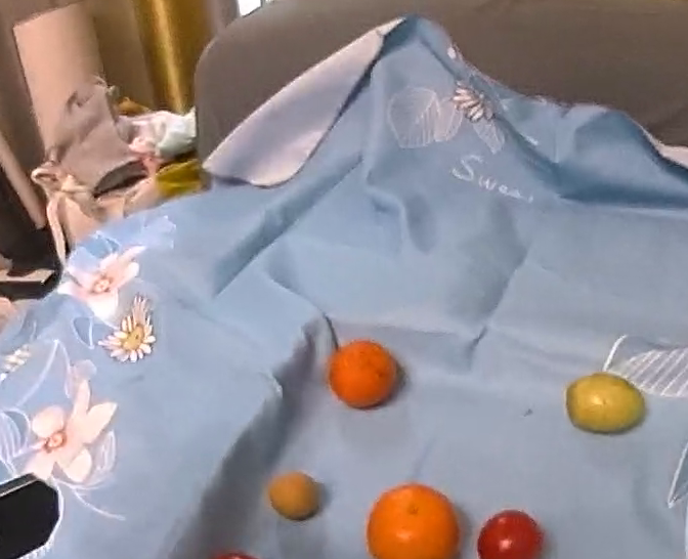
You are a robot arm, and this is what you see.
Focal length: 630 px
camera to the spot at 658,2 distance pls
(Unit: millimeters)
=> 611
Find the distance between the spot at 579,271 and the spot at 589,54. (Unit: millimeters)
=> 261
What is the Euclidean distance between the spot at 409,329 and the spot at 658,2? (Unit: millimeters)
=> 511
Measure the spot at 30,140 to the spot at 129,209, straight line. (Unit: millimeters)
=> 926
